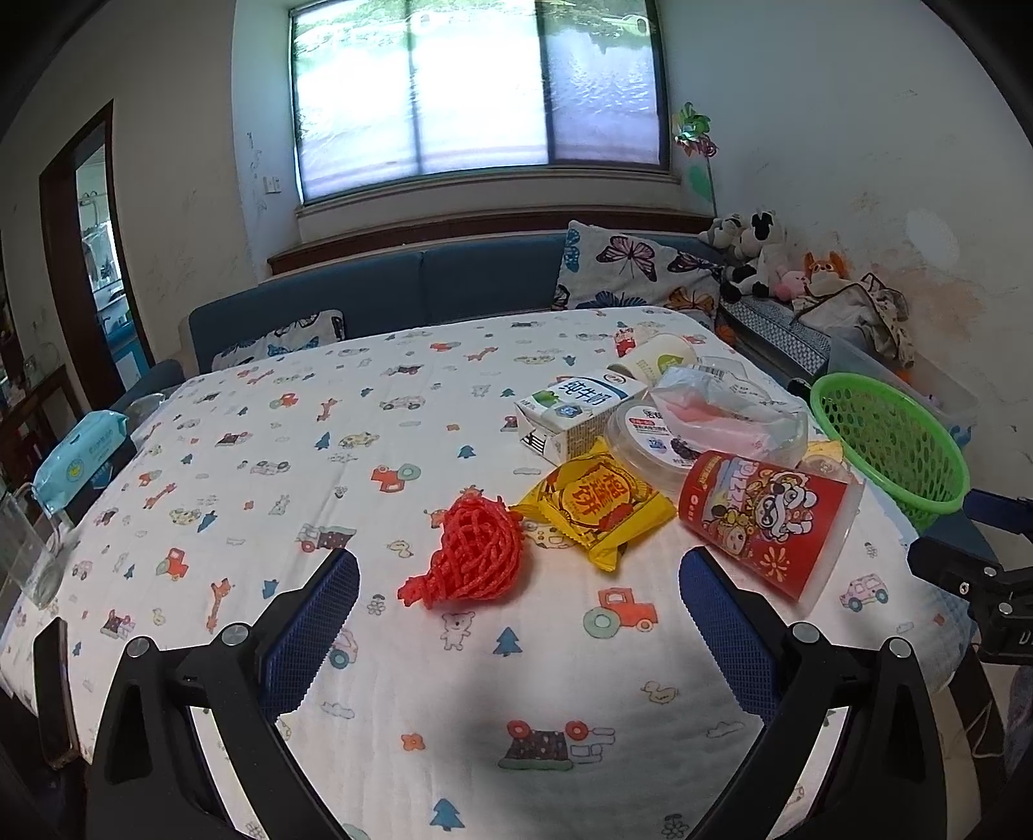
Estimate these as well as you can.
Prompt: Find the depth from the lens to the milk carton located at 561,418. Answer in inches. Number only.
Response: 12.1

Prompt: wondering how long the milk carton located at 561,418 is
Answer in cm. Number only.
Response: 12.1

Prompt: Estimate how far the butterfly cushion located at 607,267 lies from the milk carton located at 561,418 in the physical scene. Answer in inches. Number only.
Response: 42.2

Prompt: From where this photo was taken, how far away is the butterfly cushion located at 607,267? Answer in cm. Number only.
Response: 119.1

